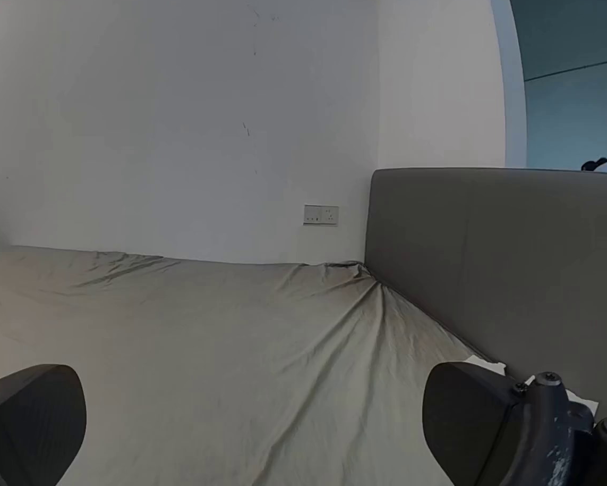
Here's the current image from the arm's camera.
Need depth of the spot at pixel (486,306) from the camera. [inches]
28.3 in
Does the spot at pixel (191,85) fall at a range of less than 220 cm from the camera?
Yes
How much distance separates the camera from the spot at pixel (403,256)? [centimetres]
116.8 cm
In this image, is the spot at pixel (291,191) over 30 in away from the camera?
Yes
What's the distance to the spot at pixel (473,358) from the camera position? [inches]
28.1 in
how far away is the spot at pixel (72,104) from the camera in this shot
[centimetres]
109.9 cm
